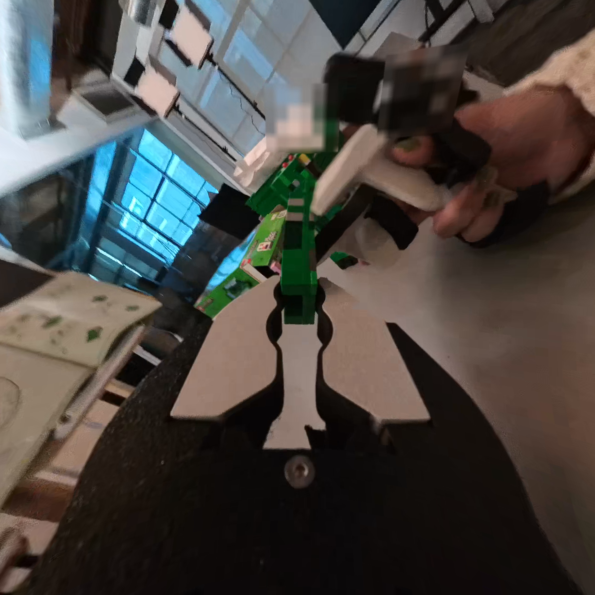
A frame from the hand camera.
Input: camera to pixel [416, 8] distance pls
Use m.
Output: 2.738 m.
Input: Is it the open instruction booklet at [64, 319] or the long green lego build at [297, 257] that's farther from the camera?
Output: The open instruction booklet.
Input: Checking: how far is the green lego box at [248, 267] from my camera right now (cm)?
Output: 53.7 cm.
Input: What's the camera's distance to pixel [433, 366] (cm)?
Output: 7.7 cm.
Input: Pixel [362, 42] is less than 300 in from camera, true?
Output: Yes.
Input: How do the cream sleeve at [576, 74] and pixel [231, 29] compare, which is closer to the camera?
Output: The cream sleeve at [576, 74].
